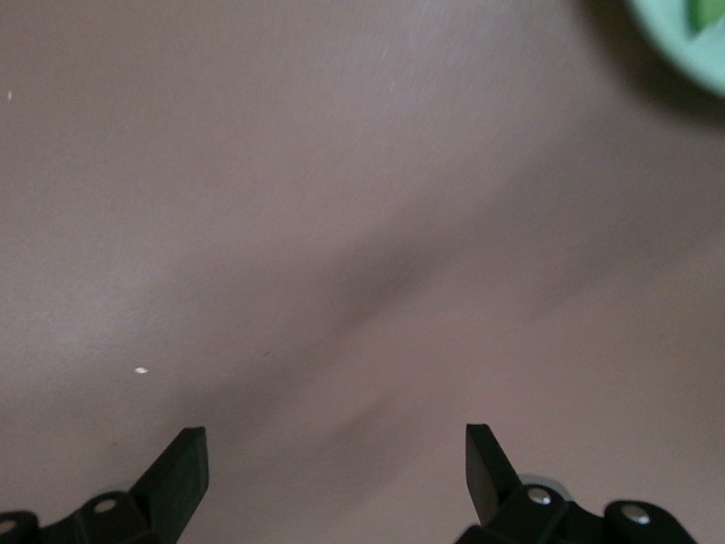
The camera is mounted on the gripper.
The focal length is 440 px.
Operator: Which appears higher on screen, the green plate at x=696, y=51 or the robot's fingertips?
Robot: the green plate at x=696, y=51
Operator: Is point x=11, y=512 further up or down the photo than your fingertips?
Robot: down
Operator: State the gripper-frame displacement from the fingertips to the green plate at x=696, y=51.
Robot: 159mm right, then 154mm up, then 47mm forward
